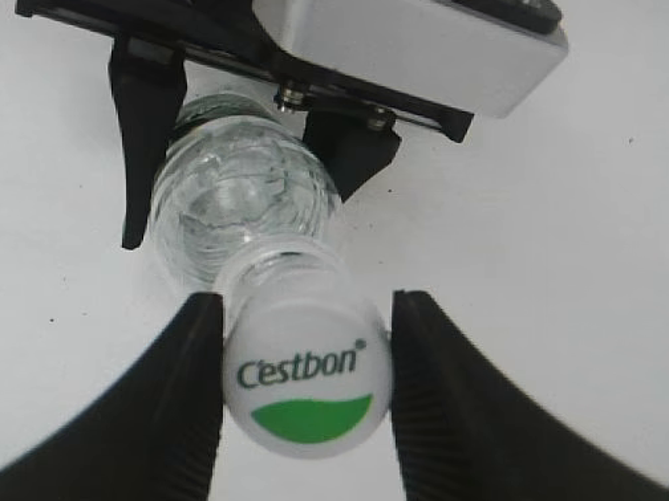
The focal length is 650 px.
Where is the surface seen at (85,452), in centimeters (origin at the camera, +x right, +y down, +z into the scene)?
(-2.7, 2.2, 7.3)

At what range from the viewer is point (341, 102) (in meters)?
0.228

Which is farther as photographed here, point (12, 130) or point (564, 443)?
point (12, 130)

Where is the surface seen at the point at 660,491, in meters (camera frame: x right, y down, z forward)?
(0.032, 0.023, 0.067)

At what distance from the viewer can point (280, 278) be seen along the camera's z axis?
0.381 feet

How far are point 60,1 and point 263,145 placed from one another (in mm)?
77

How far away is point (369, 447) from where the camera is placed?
36.0 centimetres

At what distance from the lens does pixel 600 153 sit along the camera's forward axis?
34.2cm

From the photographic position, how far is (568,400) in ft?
1.266

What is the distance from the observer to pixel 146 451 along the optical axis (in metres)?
0.074

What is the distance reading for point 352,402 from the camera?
113mm

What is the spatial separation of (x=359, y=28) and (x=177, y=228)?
87 mm

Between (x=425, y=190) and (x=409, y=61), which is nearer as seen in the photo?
(x=409, y=61)

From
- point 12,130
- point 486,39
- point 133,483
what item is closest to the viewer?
point 133,483

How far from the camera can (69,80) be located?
265 millimetres

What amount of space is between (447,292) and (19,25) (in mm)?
234

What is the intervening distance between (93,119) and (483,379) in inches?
9.13

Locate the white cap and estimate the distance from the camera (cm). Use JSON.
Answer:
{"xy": [303, 378], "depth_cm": 11.2}
